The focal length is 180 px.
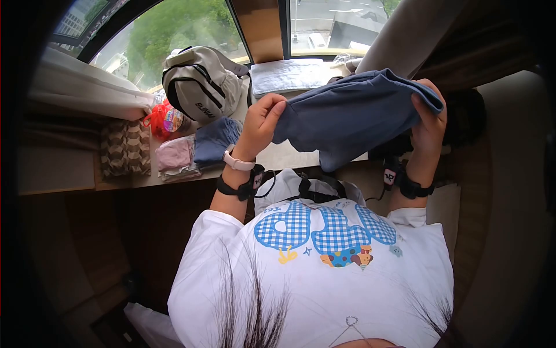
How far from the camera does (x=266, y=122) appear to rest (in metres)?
0.265

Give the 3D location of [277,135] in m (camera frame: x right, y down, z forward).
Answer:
(-0.027, -0.090, 0.430)

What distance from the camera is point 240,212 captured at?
33.4cm

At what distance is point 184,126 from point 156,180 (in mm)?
396

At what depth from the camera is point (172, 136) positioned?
2.750 feet

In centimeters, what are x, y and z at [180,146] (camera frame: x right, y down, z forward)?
(-55.9, -13.1, 79.0)

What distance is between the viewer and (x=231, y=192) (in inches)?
12.37

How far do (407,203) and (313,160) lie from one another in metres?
0.598

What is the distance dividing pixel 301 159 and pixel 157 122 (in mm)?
874

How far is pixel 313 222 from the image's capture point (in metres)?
0.240

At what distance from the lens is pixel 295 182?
47.5 cm

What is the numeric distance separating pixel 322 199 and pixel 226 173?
0.216 meters

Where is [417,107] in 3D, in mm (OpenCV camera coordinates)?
(158, -80, 166)

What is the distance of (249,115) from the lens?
0.862ft

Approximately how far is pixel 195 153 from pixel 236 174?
645 millimetres

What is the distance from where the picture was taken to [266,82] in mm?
800

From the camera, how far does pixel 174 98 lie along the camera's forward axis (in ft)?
2.108

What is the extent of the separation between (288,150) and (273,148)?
0.073 metres
